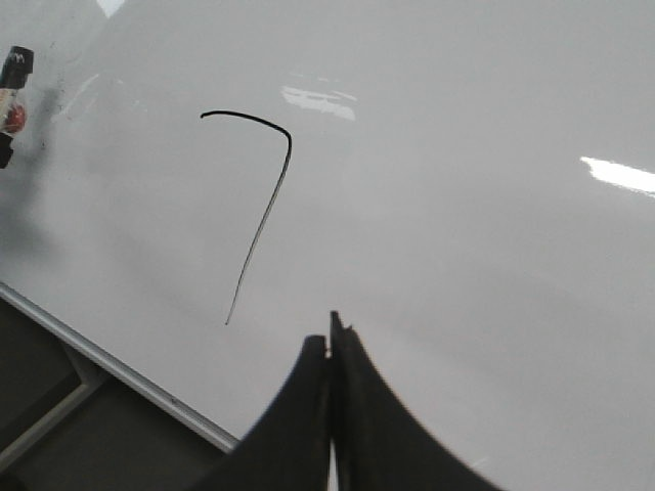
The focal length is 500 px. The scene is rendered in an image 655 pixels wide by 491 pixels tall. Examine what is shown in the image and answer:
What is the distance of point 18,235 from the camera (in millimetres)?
583

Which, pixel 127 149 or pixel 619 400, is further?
pixel 127 149

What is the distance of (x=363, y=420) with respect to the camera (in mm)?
77

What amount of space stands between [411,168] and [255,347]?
0.673ft

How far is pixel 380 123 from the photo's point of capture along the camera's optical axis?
0.37m

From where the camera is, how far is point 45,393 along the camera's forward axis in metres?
1.12

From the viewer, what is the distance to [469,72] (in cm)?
33.4

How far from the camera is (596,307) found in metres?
0.30

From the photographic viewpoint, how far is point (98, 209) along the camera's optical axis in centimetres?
52.3

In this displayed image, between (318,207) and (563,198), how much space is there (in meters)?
0.17

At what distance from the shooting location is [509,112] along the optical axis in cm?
32.3

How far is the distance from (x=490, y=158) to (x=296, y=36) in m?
0.18

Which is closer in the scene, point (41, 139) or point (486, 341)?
point (486, 341)

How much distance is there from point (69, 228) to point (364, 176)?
0.35 m

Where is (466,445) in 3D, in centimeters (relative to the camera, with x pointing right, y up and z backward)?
(9.7, -14.4, -34.6)

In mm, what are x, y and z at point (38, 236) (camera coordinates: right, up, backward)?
(-320, -3, -569)

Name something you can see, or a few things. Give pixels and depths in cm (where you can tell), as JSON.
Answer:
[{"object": "whiteboard", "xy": [461, 235], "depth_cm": 33.9}, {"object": "marker", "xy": [12, 86]}]

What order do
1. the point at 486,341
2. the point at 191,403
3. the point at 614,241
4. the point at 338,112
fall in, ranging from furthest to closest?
the point at 191,403
the point at 338,112
the point at 486,341
the point at 614,241
